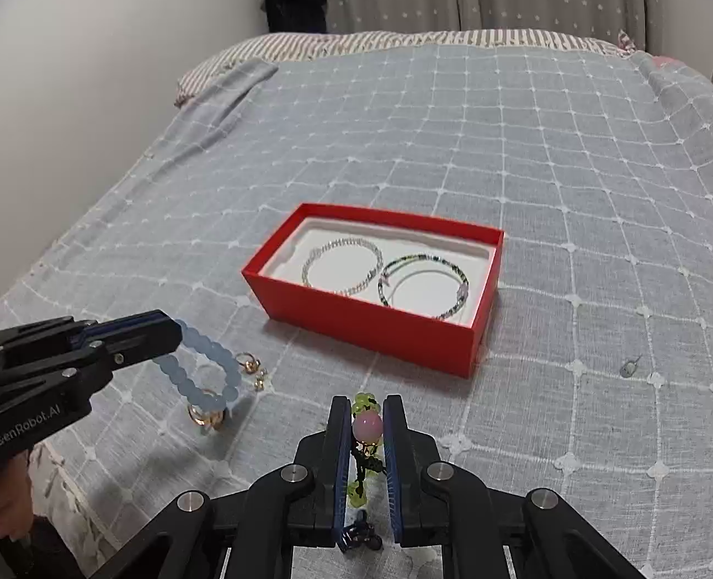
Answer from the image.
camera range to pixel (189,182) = 59.8 cm
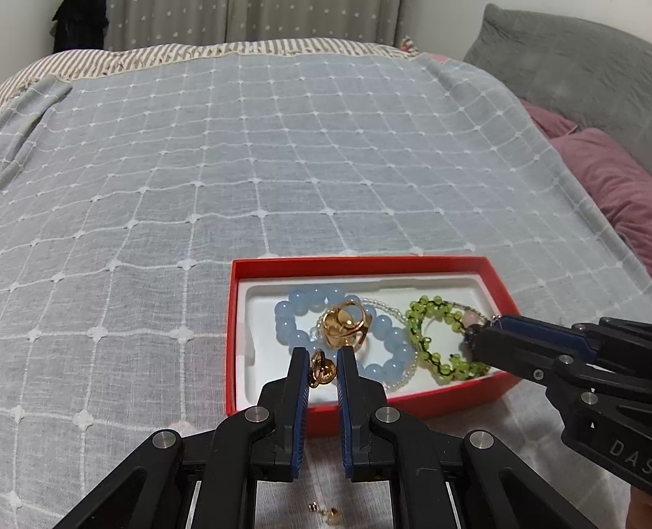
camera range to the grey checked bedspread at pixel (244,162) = 37.1 cm
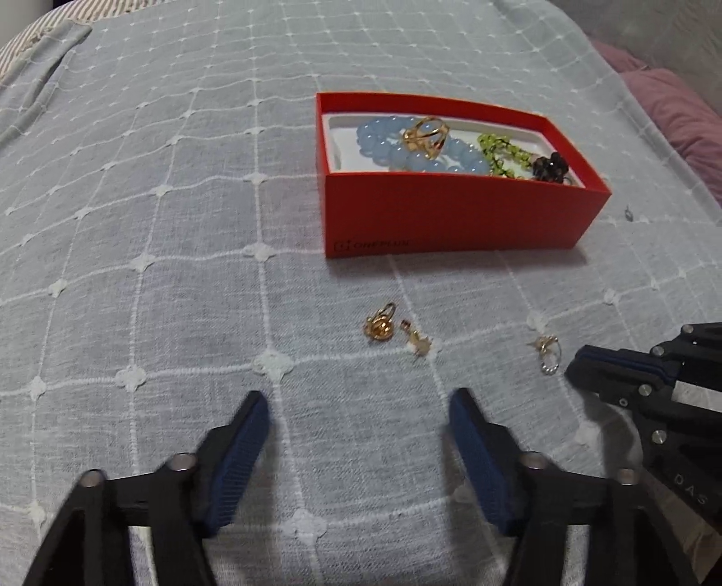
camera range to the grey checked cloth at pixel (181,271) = 15.8 cm
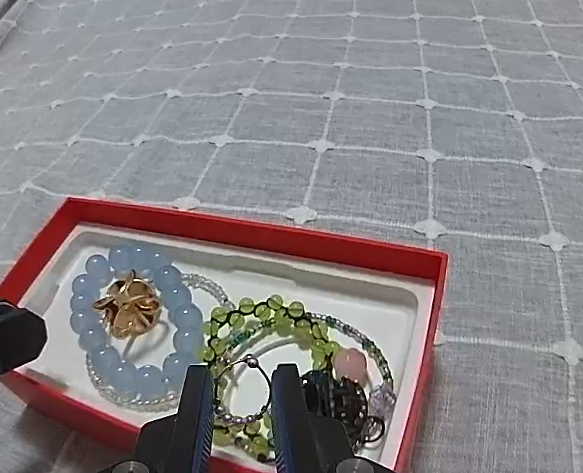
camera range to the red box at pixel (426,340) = 15.9 cm
